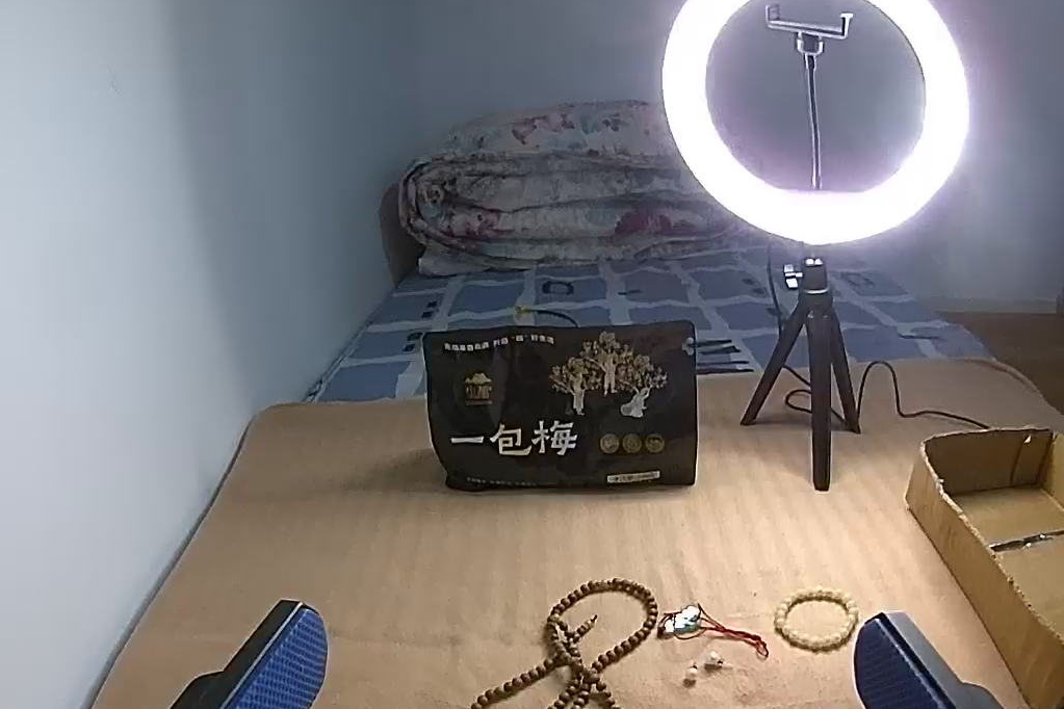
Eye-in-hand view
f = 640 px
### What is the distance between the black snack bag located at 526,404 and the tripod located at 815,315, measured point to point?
About 0.273 m

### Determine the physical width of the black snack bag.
About 0.142 m

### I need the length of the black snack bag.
About 0.235 m

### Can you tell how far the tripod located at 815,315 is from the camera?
About 0.550 m

